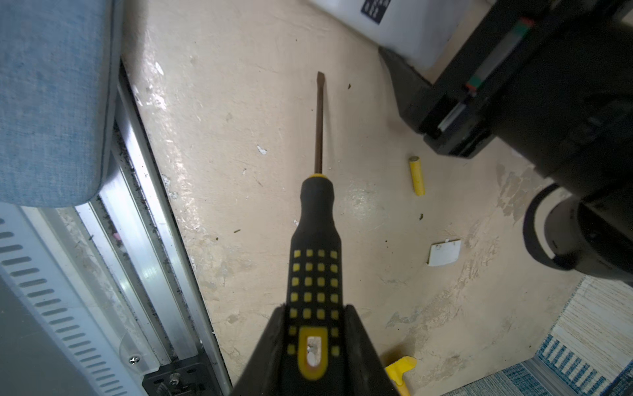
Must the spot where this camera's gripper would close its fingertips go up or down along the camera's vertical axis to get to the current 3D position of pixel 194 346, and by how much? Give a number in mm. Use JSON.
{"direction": "down", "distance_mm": 116}

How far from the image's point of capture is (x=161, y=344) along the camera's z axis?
250mm

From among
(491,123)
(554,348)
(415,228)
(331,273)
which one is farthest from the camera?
(554,348)

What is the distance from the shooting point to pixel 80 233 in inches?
7.12

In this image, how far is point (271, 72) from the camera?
17.2 cm

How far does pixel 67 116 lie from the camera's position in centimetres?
12.6

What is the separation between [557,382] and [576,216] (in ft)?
2.496

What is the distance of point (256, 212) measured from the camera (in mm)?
215

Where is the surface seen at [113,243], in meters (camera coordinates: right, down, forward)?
(-0.174, 0.039, 0.194)

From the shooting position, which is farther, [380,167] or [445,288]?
[445,288]

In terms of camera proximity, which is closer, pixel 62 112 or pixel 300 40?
pixel 62 112

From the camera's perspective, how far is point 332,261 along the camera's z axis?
0.274 ft

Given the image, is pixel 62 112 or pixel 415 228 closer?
pixel 62 112

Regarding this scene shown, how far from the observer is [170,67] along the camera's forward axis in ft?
0.509

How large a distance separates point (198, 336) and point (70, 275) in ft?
0.444

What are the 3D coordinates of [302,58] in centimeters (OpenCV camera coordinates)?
(-0.8, -10.0, 17.4)

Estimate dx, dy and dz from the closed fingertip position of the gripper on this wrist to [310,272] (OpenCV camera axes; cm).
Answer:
(0.0, -2.5, -1.4)

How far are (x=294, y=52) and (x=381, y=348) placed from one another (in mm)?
416

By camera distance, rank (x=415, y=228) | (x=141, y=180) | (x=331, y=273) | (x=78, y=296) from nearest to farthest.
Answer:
(x=331, y=273) → (x=141, y=180) → (x=78, y=296) → (x=415, y=228)

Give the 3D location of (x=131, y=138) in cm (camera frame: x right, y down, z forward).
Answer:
(-13.6, -4.0, 16.7)

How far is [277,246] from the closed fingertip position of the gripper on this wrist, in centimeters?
14.7

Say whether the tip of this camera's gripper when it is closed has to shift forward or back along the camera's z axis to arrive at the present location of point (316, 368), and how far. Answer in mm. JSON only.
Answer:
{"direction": "back", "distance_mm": 32}

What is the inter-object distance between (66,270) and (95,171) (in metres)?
0.108

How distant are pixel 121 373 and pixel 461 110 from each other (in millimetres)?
393

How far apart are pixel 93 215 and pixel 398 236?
302 millimetres

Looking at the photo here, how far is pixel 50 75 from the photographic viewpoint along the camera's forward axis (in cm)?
11.6

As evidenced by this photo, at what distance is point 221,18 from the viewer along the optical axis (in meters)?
0.152
